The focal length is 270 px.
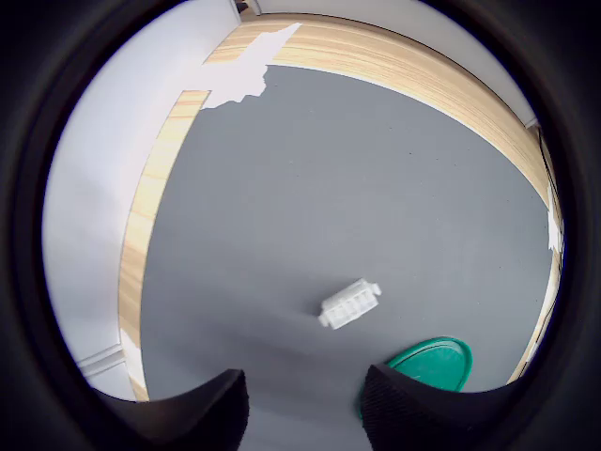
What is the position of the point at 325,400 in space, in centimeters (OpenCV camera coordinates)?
(1.4, 10.5, 13.1)

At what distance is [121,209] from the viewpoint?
14.4 cm

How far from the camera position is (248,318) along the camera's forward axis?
140mm

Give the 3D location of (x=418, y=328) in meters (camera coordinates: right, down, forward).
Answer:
(0.066, 0.055, 0.130)

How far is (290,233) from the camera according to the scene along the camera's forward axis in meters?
0.141

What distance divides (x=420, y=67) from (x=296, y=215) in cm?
16.0

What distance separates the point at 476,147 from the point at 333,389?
0.616 ft

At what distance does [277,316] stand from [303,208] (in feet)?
0.196

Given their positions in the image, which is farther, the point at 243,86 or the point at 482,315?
the point at 243,86

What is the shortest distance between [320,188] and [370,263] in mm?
48

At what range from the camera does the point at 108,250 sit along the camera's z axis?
0.135m

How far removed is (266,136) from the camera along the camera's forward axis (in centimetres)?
14.7

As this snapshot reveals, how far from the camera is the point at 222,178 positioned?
148 mm

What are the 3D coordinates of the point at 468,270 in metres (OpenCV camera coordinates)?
(0.101, 0.023, 0.129)

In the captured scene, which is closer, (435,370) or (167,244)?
(435,370)

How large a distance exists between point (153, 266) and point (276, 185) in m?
0.099

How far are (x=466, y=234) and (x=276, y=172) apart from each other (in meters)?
0.120

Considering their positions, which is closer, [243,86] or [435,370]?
[435,370]

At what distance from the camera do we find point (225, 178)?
0.485 feet

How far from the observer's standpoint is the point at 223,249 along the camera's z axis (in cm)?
14.5

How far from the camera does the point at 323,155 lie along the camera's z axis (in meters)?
0.143
